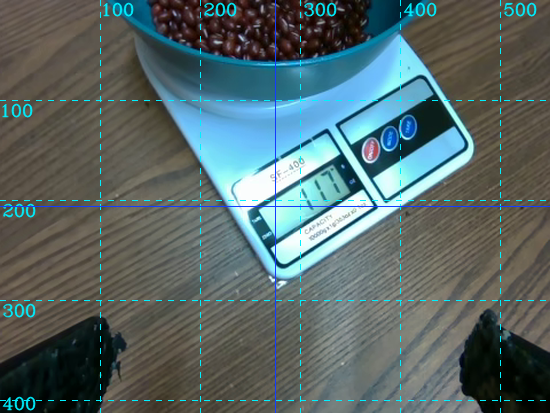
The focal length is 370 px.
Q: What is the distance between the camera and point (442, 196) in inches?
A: 9.3 in
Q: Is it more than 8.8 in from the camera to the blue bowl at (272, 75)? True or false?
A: false
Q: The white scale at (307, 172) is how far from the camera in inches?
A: 8.6 in
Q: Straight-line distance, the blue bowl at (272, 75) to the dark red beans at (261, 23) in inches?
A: 2.5 in
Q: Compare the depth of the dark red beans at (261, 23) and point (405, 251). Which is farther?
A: point (405, 251)
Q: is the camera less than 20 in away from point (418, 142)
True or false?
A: true
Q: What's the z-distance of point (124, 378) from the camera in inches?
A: 8.3 in
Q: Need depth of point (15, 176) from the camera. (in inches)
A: 9.3 in
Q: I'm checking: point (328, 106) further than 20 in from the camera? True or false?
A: false
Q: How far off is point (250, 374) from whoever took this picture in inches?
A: 8.3 in
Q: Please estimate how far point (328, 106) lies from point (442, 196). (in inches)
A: 3.7 in
